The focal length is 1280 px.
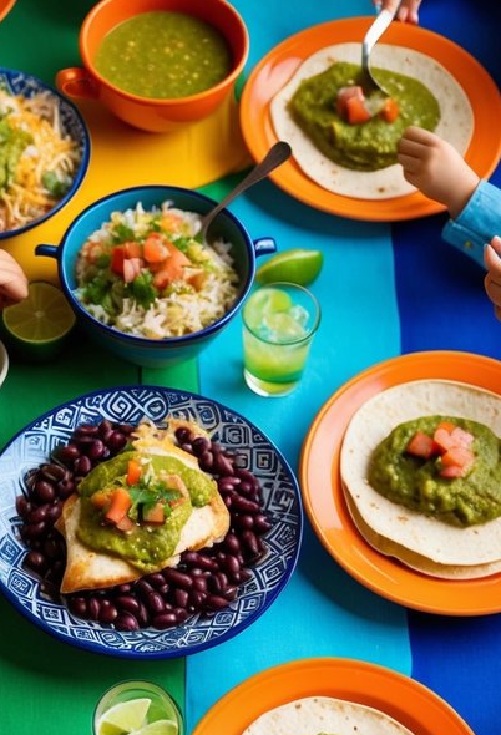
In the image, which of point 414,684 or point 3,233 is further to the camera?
point 3,233

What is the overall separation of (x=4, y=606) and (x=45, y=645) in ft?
0.36

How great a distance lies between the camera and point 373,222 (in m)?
2.80

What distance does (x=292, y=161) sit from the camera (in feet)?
9.21

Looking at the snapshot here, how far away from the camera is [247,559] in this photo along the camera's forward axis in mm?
2298

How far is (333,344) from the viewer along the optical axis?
8.68 feet

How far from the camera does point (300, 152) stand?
2.82 meters

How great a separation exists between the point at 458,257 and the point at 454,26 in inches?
26.8

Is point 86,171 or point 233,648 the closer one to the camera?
point 233,648

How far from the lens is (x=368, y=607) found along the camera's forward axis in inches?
92.5

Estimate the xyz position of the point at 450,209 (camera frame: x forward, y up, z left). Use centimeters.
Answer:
(269, 33, -41)

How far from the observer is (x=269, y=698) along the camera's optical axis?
2.20 m

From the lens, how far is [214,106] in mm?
2842

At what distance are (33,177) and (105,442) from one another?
65 cm

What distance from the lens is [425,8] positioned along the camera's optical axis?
314 cm

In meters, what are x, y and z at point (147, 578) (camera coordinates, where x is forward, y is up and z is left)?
(2.25, -0.37, 0.18)

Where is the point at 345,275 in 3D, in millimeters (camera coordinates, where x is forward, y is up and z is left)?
(2735, 194, -201)

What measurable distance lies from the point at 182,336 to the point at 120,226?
298mm

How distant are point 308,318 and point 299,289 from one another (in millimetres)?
74

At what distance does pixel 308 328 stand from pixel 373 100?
62cm

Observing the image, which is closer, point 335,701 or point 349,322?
point 335,701
